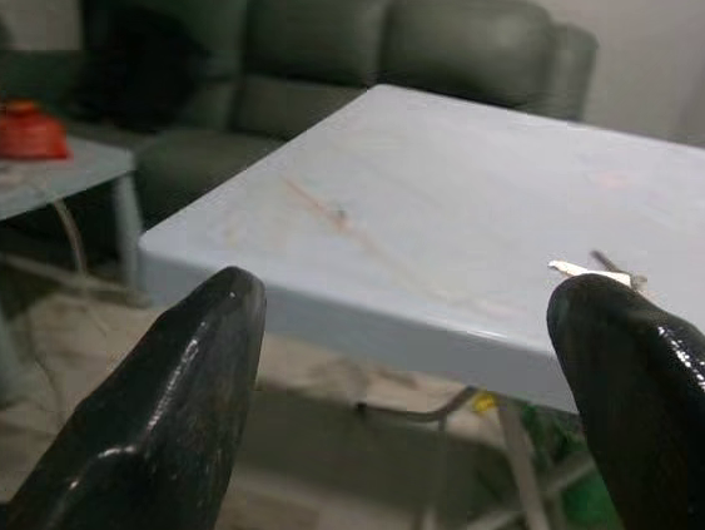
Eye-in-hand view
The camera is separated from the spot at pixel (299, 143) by 58.2 cm.
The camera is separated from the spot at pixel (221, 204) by 40.1 cm.
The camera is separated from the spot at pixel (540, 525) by 59.5 cm.
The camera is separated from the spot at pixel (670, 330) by 7.0 cm.
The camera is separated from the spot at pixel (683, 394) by 6.3 cm.
